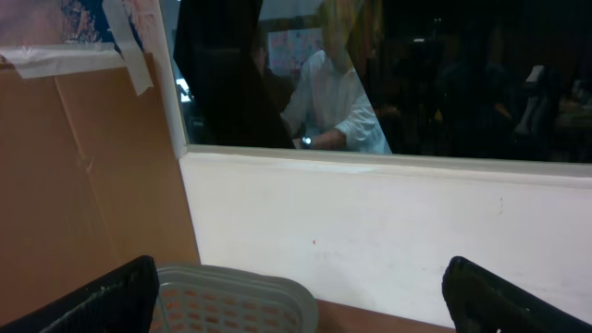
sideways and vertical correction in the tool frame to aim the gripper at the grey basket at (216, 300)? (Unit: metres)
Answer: It's 0.125 m to the left and 0.313 m down in the gripper's frame.
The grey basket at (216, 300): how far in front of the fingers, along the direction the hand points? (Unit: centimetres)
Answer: Something like 25.1 cm.
